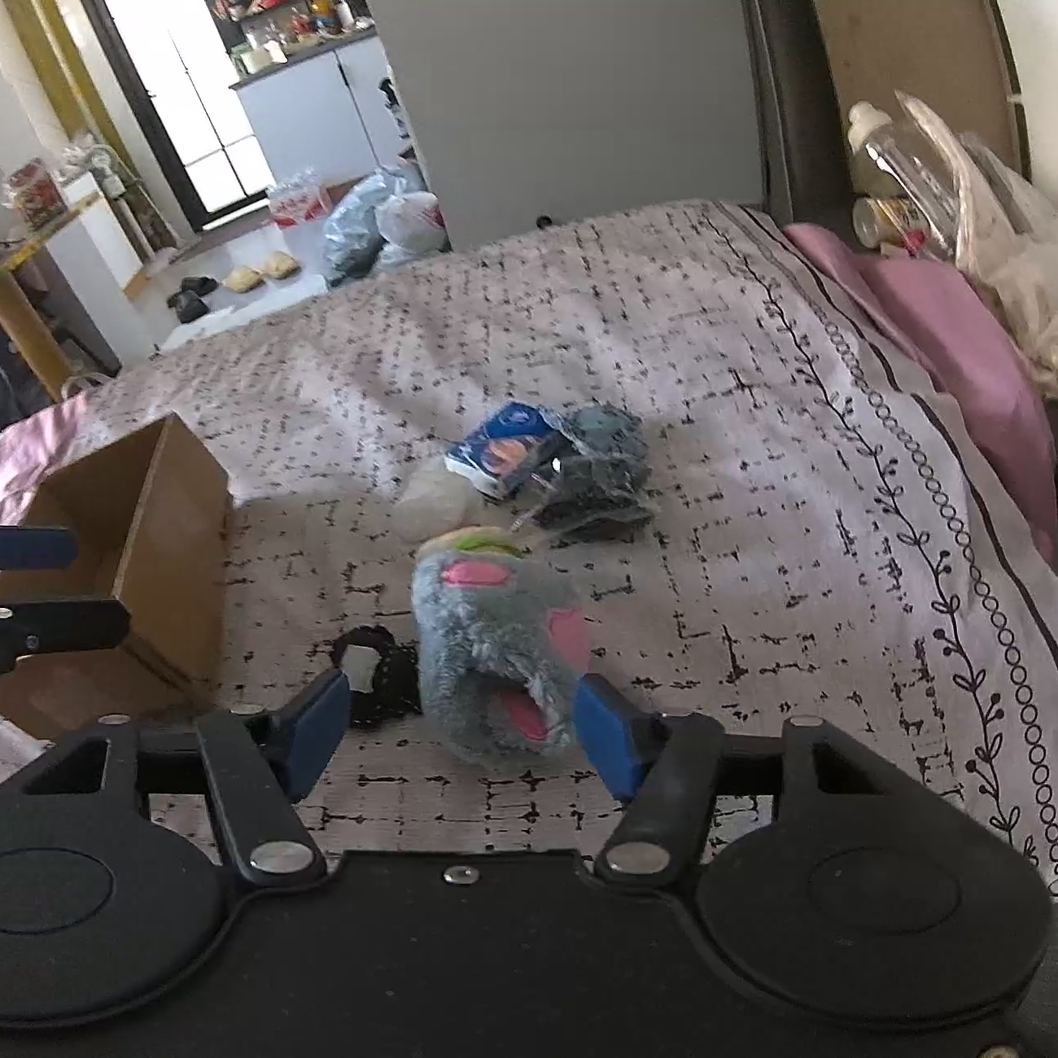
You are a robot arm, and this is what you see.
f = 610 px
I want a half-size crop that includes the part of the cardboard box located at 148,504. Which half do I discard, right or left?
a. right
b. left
a. right
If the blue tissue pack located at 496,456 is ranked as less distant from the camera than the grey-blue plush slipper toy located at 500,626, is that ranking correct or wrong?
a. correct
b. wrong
b. wrong
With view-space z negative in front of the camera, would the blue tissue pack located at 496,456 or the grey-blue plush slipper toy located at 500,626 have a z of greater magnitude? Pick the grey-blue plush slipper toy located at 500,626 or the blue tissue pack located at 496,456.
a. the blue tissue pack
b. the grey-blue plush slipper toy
a. the blue tissue pack
